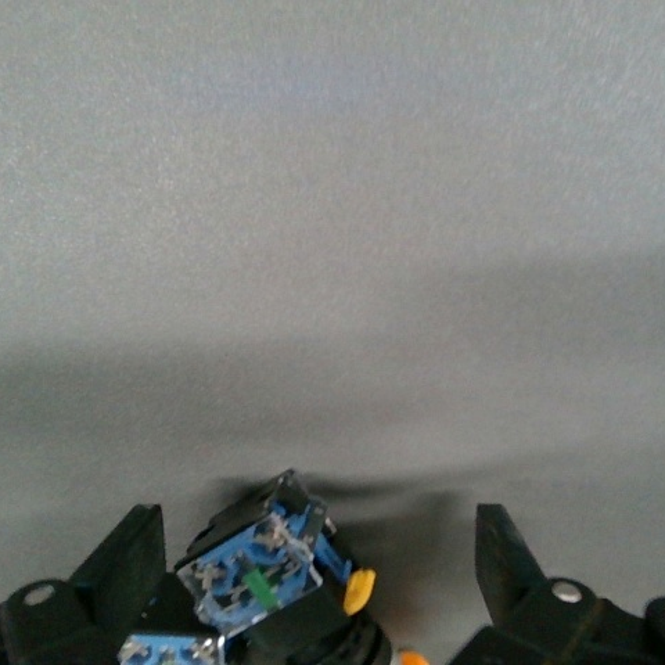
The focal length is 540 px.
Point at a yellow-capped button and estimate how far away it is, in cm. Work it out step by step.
Location: (360, 585)
Edge pixels: (353, 612), (364, 568)
Size in the image = √((364 − 353)² + (612 − 568)²) = 45 px
Actual size ≈ 1.1 cm
Distance = focal length × actual size ÷ size in the image = 540 × 1.1 ÷ 45 = 13.2 cm
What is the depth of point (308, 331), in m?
0.154
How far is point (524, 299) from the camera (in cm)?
14.9
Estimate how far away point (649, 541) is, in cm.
15.9
